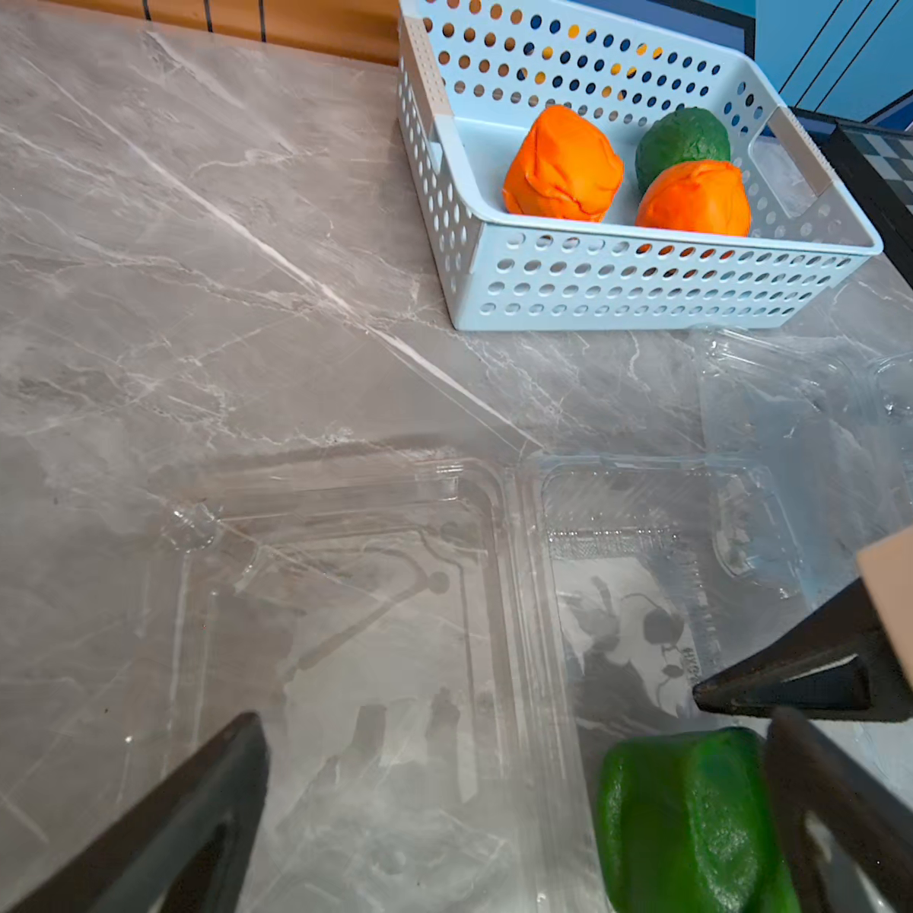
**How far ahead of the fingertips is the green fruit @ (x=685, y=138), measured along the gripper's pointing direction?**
About 36.6cm

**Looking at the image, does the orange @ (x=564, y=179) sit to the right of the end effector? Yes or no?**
Yes

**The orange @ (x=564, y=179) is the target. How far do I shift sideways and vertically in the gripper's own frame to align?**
Right 2.5cm, then up 8.5cm

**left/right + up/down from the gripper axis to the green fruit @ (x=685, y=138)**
Right 11.8cm, then up 11.0cm

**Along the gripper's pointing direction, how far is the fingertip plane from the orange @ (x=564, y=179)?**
About 28.7cm

